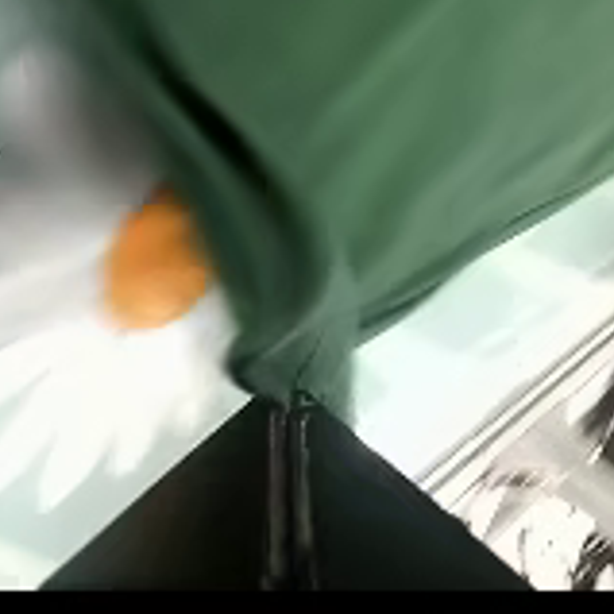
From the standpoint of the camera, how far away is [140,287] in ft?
0.61

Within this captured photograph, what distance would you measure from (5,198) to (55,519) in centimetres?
9.1

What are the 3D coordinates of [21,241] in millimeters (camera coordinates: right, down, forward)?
(-47, -11, 154)

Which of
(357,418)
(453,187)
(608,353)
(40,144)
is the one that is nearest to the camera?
(40,144)

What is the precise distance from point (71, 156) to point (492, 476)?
34.5 cm

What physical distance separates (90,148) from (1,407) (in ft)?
0.18

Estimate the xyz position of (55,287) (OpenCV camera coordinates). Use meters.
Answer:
(-0.045, -0.003, 0.167)

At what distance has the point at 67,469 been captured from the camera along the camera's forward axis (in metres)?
0.20

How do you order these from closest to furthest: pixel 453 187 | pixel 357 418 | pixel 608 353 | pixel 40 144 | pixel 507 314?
pixel 40 144 → pixel 453 187 → pixel 357 418 → pixel 507 314 → pixel 608 353

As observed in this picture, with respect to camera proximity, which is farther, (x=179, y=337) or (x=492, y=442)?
(x=492, y=442)

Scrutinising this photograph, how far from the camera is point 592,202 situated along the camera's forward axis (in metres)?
0.40

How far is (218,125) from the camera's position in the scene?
0.17m

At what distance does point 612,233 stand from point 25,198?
0.36 meters

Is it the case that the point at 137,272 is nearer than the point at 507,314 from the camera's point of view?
Yes

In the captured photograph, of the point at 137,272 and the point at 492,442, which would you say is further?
the point at 492,442

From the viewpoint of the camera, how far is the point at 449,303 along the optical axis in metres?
0.33

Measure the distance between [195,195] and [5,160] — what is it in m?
0.04

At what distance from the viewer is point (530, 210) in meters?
0.32

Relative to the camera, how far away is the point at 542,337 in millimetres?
456

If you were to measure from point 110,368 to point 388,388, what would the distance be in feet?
0.50

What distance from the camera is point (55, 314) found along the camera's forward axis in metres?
0.17

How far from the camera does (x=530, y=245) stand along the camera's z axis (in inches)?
14.41

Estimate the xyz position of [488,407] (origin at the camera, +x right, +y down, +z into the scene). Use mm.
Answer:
(87, 48, 447)
